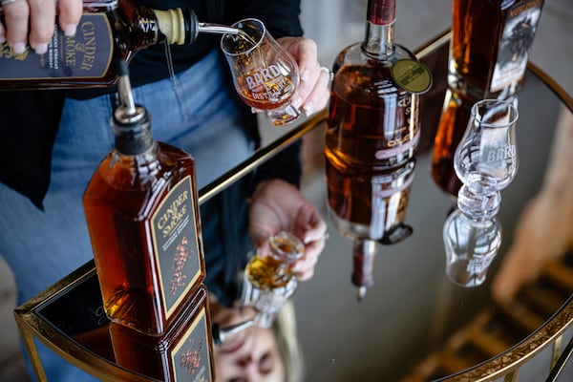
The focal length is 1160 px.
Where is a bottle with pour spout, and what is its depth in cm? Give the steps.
Location: (143, 222)
Edge pixels: (122, 60), (153, 333)
Size in the image = √((153 − 122)² + (333 − 60)²) = 275 px
Actual size ≈ 26.5 cm
Distance from the camera = focal length × actual size ÷ size in the image = 1160 × 26.5 ÷ 275 = 111.8 cm
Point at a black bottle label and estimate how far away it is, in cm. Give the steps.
Location: (176, 246)
Edge pixels: (168, 317), (180, 181)
Size in the image = √((180 − 168)² + (317 − 181)²) = 137 px
Actual size ≈ 13.5 cm
Distance from the camera = focal length × actual size ÷ size in the image = 1160 × 13.5 ÷ 137 = 114.3 cm
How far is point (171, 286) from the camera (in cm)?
116.9
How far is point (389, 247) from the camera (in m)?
1.357
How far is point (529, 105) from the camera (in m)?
1.547
